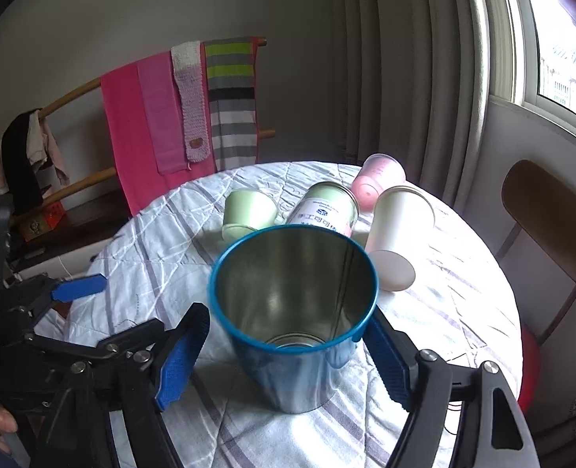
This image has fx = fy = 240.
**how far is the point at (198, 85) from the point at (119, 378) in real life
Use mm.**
~1077 mm

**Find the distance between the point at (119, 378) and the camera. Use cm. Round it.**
~6 cm

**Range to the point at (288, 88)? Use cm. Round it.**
~118 cm

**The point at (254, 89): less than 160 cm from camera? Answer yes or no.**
Yes

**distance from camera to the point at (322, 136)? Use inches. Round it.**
~54 in

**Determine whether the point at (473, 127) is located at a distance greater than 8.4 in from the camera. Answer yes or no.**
Yes

